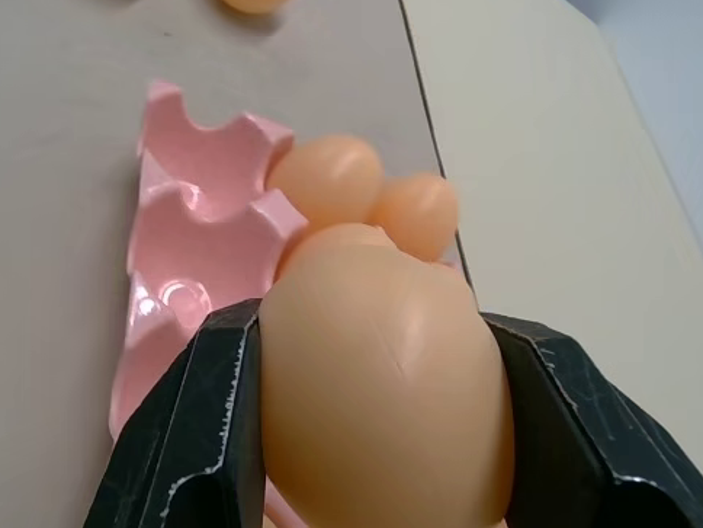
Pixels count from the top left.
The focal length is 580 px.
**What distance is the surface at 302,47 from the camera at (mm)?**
309 mm

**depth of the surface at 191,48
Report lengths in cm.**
25.4 cm

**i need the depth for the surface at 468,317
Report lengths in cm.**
8.3 cm

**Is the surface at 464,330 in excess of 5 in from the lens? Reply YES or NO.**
NO

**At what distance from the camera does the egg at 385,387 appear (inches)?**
2.9 in

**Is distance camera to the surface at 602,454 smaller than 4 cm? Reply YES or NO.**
NO

